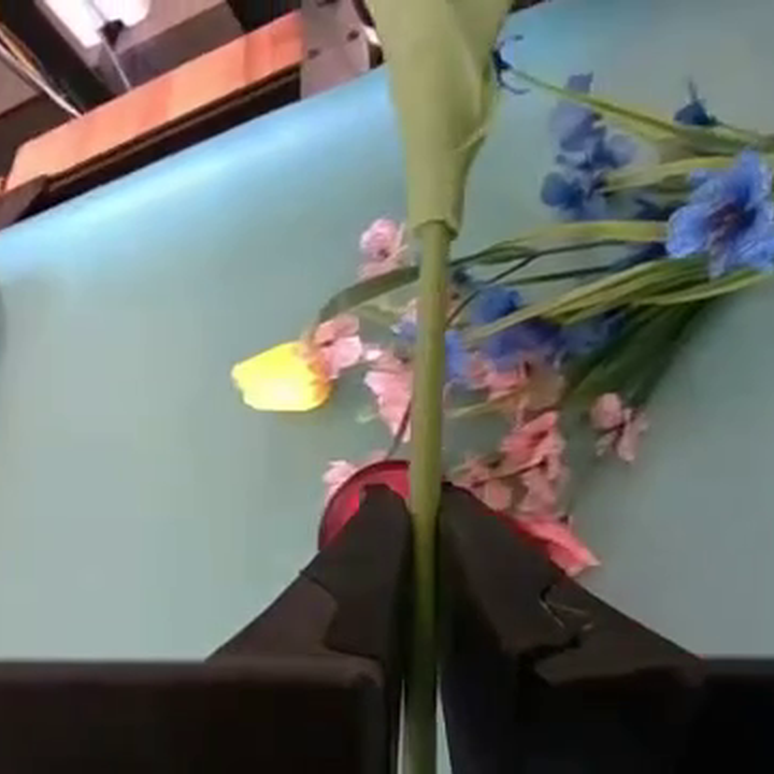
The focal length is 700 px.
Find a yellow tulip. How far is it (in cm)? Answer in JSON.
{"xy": [282, 379], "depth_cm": 34.2}
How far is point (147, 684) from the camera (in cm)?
3.5
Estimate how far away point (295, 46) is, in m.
0.533
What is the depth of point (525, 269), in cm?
28.3
